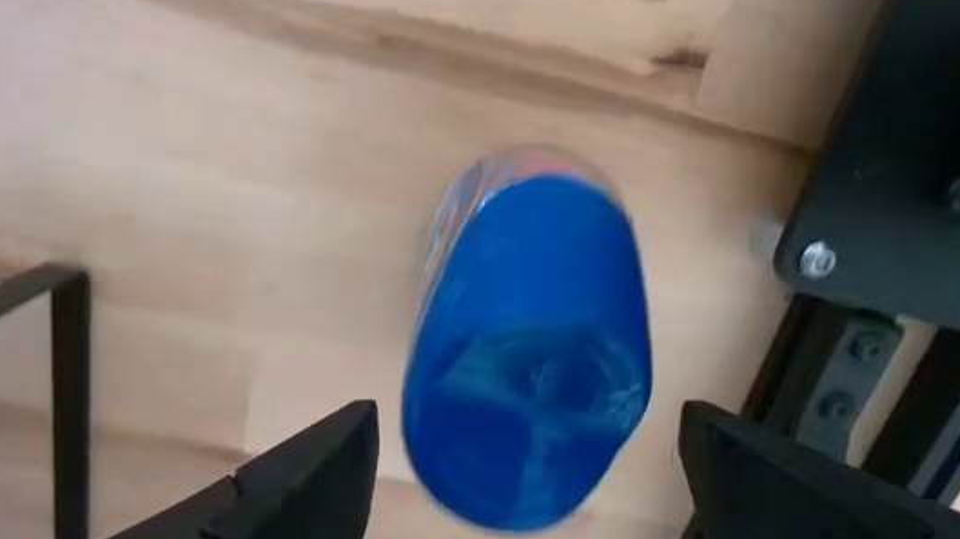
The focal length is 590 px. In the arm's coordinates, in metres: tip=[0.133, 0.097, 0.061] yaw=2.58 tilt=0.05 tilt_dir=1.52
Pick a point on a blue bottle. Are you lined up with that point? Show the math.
Blue bottle: pixel (527, 354)
Spot straight below the gripper: (538, 422)
Gap right in the image ≈ -0.003 m
Gap up in the image ≈ 0.020 m
Image right, in the arm's axes = (cos(yaw), sin(yaw)) = (cos(2.58), sin(2.58)) = (-0.846, 0.533)
Image up, in the arm's axes = (-sin(yaw), cos(yaw)) = (-0.533, -0.846)
Move = gap right × image right + gap up × image up = -0.003 × (-0.846, 0.533) + 0.020 × (-0.533, -0.846) = (-0.008, -0.019) m
Target = tip + move = (0.133, 0.097) + (-0.008, -0.019) = (0.125, 0.078) m
Length of the move = √((-0.008)² + (-0.019)²) = 0.021 m
Lined up (within 0.02 m)? 0.021 ≥ 0.02, so no
